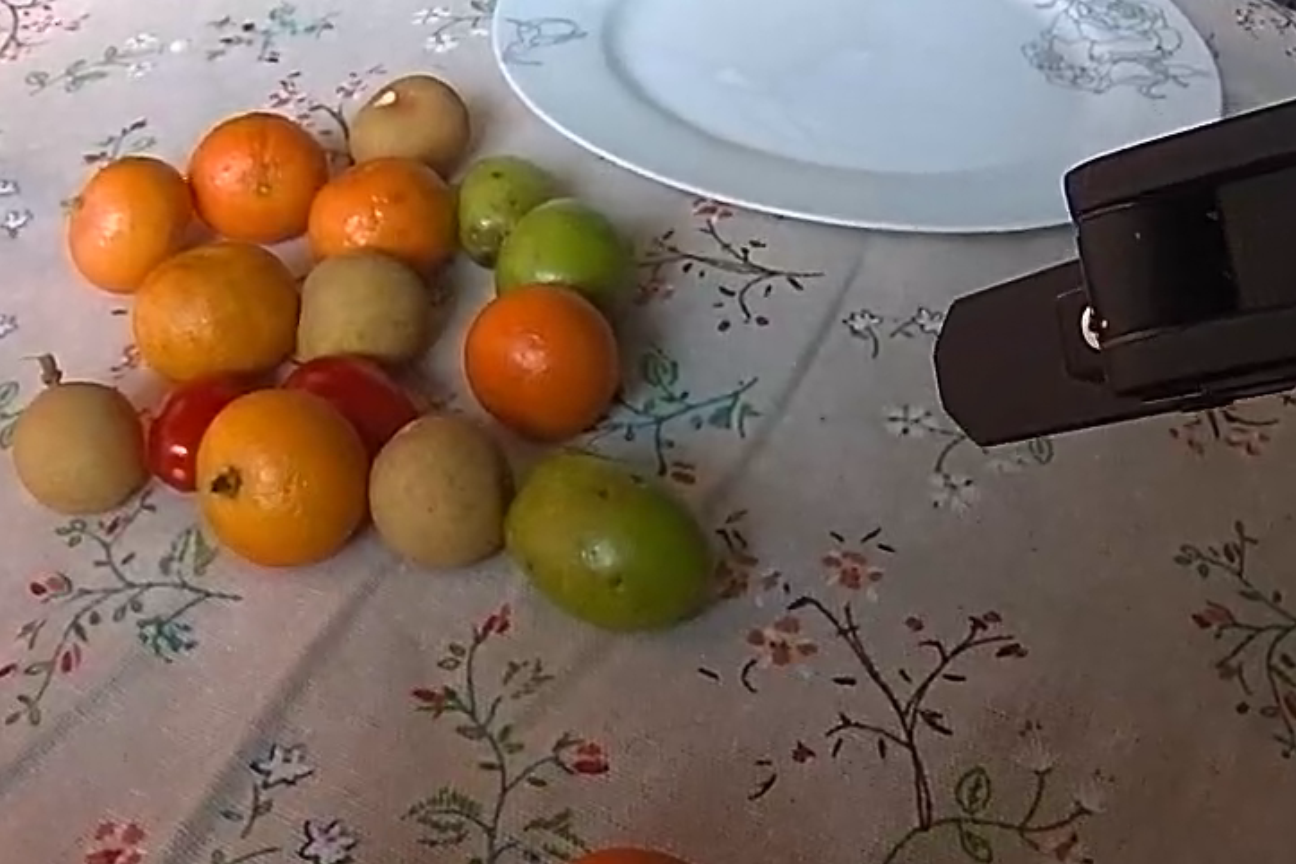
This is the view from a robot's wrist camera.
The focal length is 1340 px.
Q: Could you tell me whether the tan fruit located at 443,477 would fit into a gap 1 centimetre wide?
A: No
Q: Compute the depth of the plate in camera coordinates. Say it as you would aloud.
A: Thirty-five centimetres
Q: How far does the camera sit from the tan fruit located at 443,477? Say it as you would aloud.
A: Twenty-three centimetres
